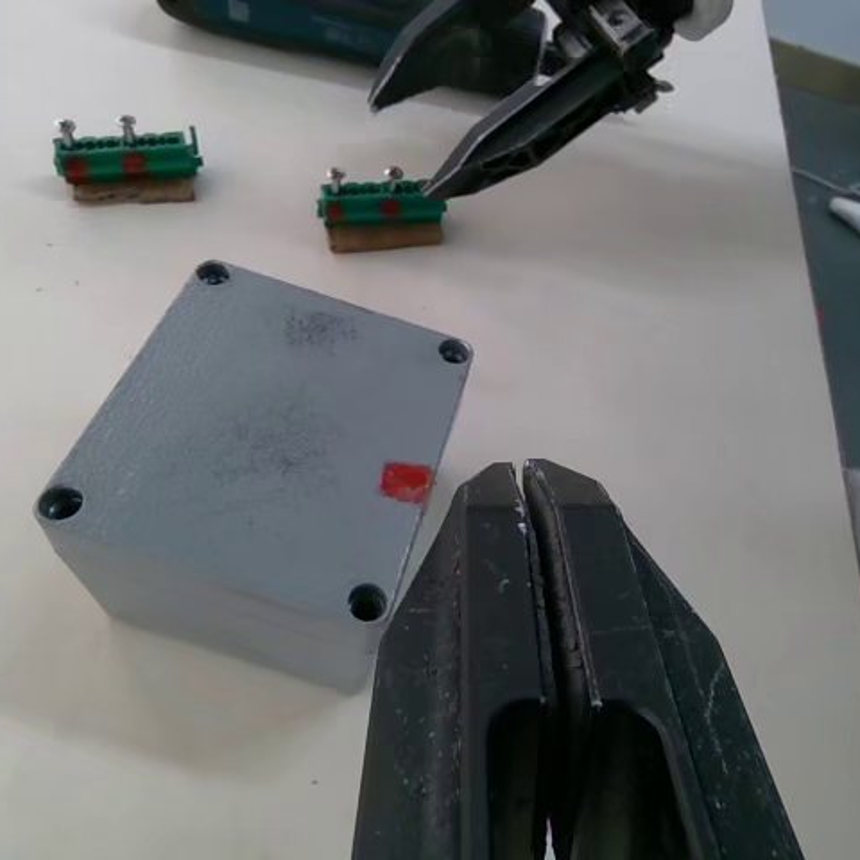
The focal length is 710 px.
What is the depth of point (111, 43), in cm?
29.2
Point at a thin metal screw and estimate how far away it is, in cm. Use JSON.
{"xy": [126, 120], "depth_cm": 23.6}
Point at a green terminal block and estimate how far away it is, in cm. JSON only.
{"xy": [369, 215], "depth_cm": 25.3}
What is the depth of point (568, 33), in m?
0.24
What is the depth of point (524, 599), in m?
0.07
